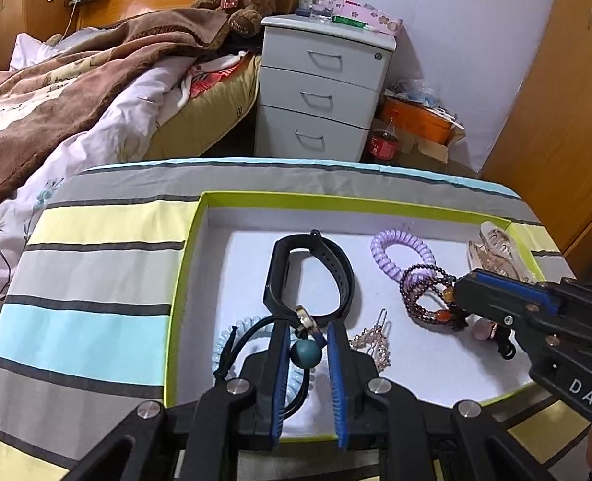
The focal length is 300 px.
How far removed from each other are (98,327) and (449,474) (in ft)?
0.630

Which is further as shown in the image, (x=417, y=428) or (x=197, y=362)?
(x=197, y=362)

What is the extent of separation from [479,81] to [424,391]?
1.383 meters

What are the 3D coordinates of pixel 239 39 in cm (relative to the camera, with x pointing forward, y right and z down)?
(81.9, -19.6, -68.4)

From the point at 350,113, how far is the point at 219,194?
80.1 cm

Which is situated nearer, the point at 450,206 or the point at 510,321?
the point at 510,321

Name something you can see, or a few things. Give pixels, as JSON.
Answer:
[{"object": "cord necklace", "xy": [306, 352]}]

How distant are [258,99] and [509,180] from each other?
1006 millimetres

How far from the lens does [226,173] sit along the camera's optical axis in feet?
0.860

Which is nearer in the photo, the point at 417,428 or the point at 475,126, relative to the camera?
the point at 417,428

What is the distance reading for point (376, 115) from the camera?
105.7 centimetres

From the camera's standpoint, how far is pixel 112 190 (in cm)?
23.3

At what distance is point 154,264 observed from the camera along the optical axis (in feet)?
0.613

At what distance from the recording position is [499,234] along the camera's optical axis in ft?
0.679

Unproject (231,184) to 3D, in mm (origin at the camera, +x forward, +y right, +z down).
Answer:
(252, -56, -49)

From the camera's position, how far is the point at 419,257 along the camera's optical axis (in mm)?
221

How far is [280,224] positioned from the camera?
0.217 meters

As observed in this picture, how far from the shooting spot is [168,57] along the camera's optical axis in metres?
0.602
